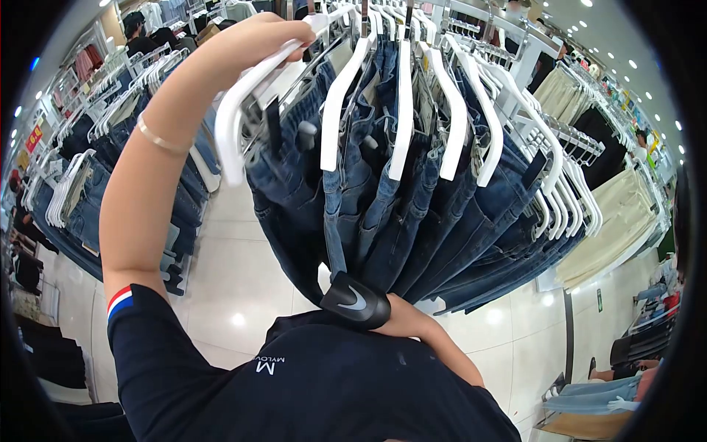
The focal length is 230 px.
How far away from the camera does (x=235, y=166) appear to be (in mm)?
142

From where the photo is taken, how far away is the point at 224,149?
12.8cm

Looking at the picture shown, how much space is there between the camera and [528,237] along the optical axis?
0.353 metres

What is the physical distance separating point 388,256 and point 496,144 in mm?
248

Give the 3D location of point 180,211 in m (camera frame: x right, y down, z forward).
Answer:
(-0.977, -0.049, 1.069)

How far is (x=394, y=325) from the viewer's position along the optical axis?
316 millimetres

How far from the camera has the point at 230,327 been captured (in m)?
1.140

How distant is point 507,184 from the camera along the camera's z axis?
10.05 inches

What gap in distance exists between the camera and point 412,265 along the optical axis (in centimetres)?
43.5

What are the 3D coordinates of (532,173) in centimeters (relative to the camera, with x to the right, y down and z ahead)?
(23.3, -5.8, 20.6)

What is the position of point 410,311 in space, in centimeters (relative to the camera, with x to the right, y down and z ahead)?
(10.3, 14.7, 33.1)

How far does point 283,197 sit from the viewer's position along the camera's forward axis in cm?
23.4

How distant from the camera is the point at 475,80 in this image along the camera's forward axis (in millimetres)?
211

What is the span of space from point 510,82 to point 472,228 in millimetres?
260
